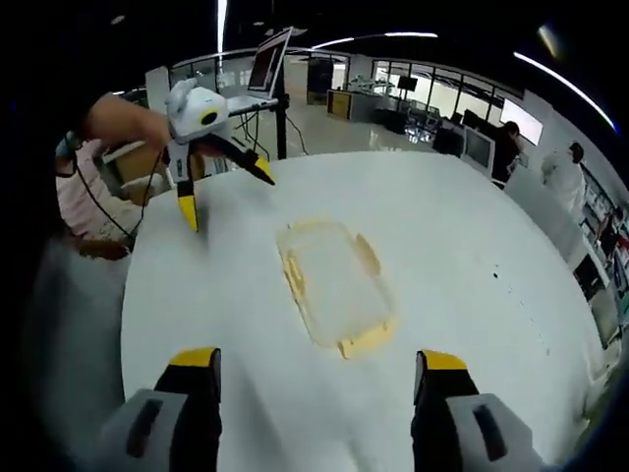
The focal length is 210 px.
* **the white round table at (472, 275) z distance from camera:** 0.27 meters.
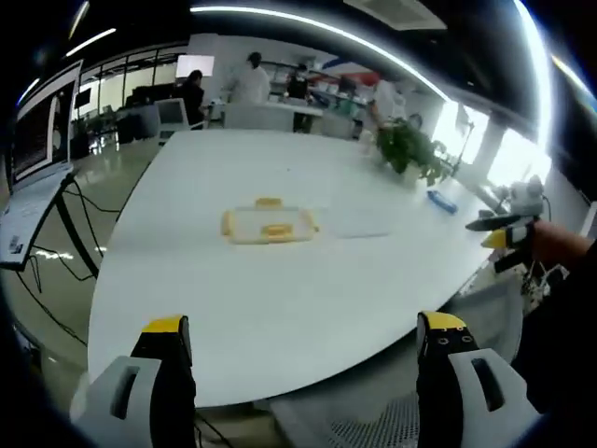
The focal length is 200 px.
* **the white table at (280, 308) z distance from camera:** 0.27 meters.
